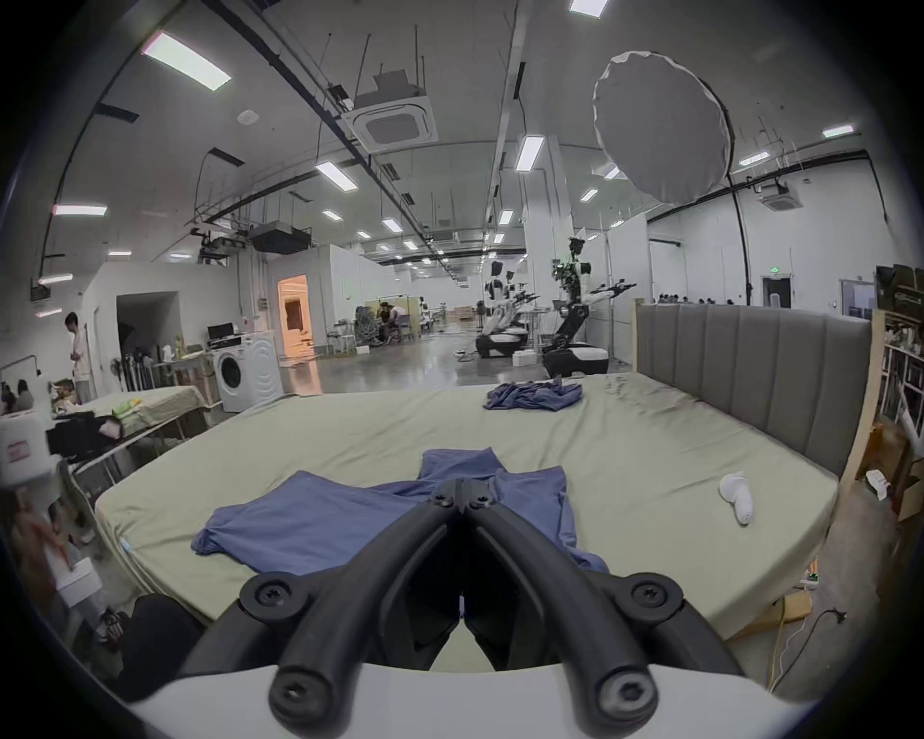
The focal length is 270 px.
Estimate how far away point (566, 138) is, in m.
4.90
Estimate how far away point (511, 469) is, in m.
0.56
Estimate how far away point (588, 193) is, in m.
6.52
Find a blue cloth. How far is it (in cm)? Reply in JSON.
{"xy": [537, 396], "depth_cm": 91.6}
